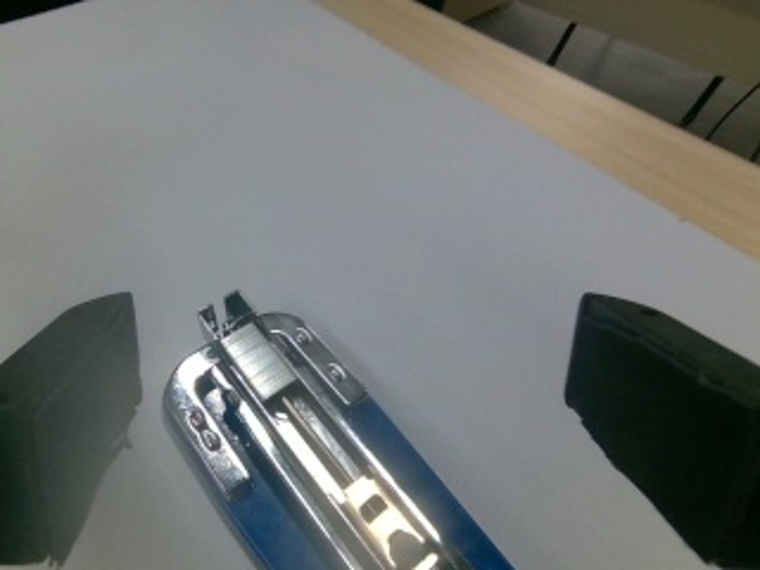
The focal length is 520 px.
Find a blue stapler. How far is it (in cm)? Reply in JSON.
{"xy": [333, 497], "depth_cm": 12.9}
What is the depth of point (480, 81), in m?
0.342
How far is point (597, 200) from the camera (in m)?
0.237
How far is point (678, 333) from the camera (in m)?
0.077
